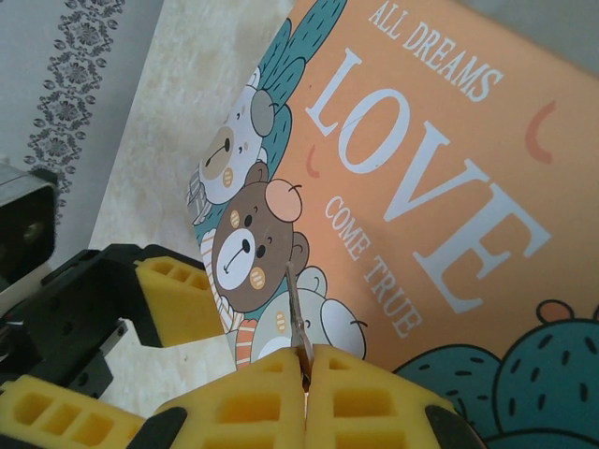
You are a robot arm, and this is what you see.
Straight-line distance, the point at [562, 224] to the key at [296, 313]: 6.0 cm.
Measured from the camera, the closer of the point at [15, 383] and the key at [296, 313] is the key at [296, 313].
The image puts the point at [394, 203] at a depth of 9.5 cm.
